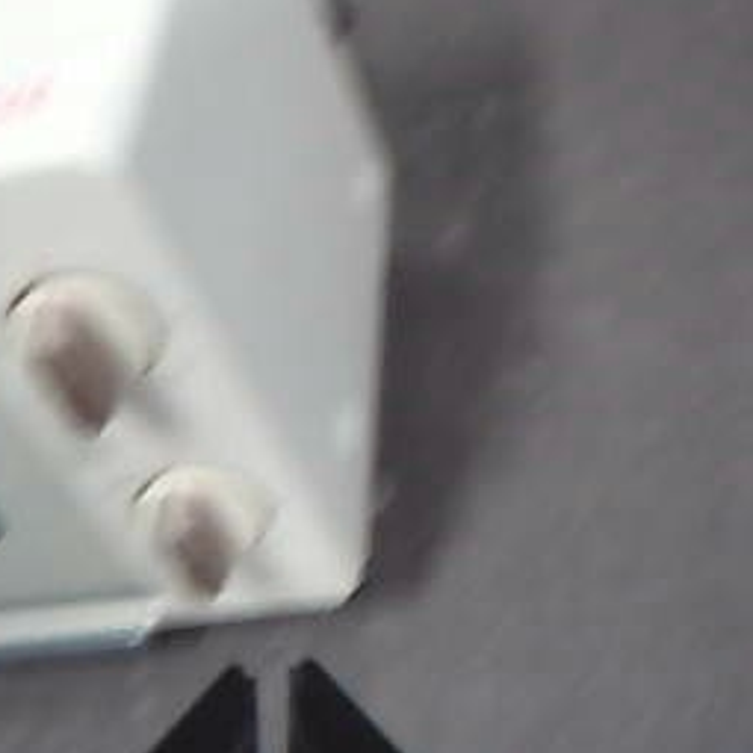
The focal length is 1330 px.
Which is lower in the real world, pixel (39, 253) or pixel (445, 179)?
Pixel (445, 179).
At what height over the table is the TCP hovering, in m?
About 0.244 m.
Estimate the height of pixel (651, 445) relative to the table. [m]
About 0.000 m.
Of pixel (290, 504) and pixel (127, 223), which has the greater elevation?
Pixel (127, 223).
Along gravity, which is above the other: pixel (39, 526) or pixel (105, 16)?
Pixel (105, 16).
